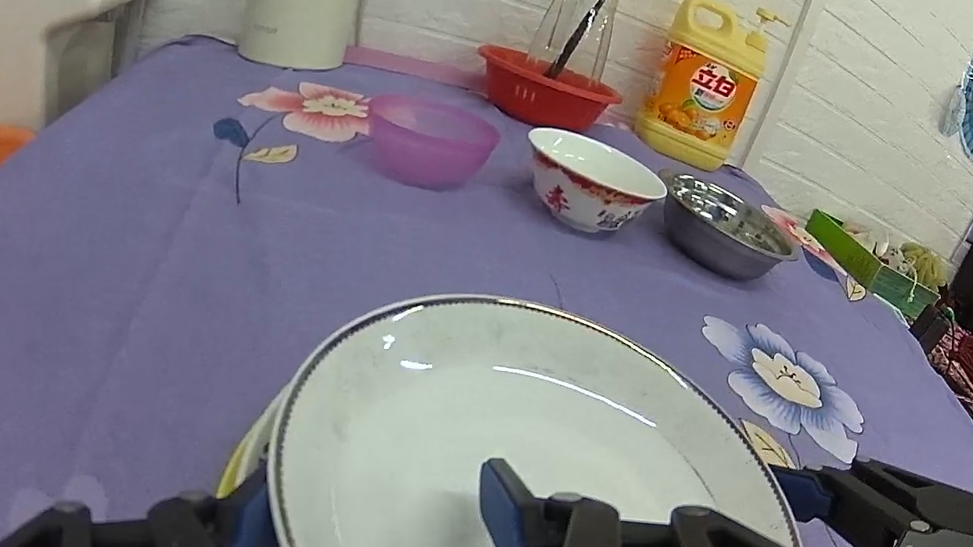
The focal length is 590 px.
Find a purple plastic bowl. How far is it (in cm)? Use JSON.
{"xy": [433, 146], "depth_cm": 38.3}
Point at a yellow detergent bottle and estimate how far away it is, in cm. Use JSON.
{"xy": [711, 68], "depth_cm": 65.2}
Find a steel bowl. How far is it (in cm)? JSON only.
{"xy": [715, 227], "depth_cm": 40.0}
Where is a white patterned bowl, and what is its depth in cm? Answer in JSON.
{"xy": [589, 185], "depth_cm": 37.6}
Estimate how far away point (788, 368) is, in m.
0.351
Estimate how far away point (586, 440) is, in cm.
20.0
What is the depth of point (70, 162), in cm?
32.7
